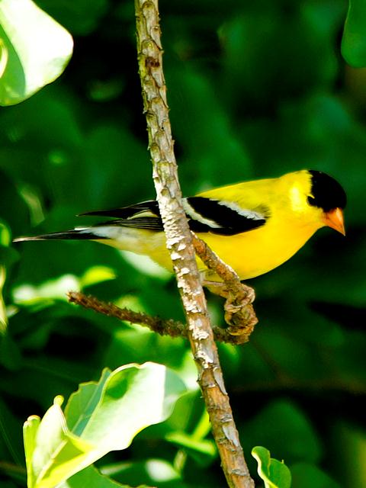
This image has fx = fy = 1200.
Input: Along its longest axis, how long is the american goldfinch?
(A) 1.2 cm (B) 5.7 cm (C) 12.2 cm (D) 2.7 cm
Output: (C)
